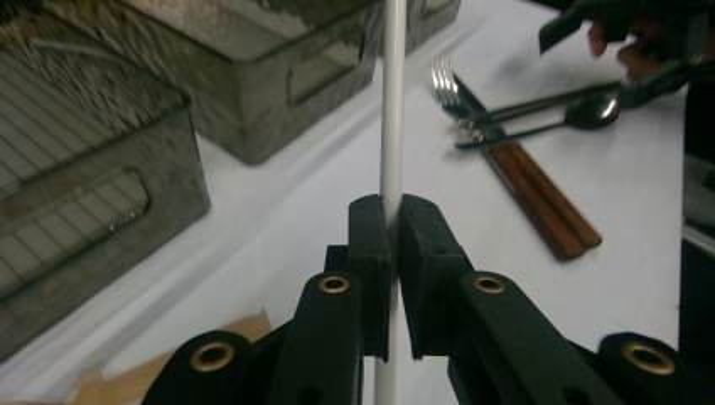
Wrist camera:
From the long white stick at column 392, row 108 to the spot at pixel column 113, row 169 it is 4.6 inches.
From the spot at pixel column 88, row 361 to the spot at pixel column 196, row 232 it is 3.0 inches.
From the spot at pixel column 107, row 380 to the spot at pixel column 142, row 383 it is 0.6 inches.
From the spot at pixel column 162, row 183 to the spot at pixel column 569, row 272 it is 9.2 inches.
